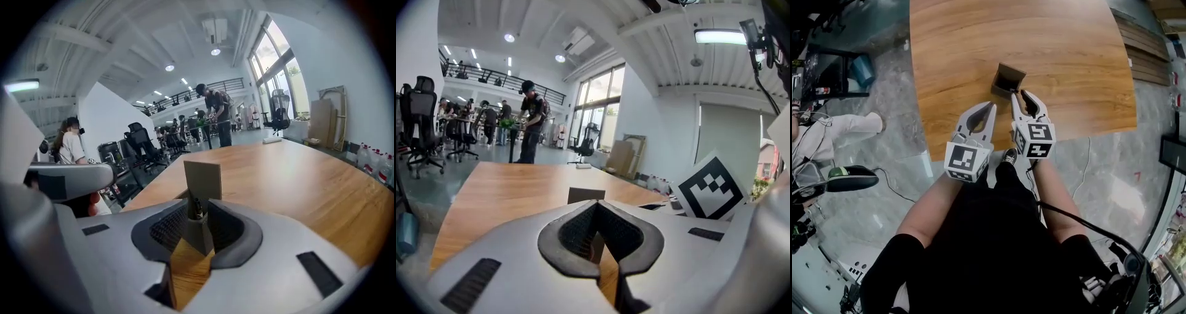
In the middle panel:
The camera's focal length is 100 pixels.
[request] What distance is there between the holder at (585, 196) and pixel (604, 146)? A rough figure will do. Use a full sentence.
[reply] The holder at (585, 196) and pixel (604, 146) sit about 13 ft from each other.
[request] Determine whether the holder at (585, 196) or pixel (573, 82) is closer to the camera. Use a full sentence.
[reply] In this photo, of the holder at (585, 196) and pixel (573, 82), the one closer to the camera is the holder at (585, 196).
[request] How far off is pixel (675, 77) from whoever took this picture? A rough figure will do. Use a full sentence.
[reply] The image puts pixel (675, 77) at a depth of 5 ft.
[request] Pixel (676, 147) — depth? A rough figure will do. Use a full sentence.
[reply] Looking through the camera, pixel (676, 147) is about 7 ft away.
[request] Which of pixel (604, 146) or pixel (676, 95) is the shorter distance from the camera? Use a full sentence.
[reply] Measured from the camera, the closer of pixel (604, 146) and pixel (676, 95) is pixel (676, 95).
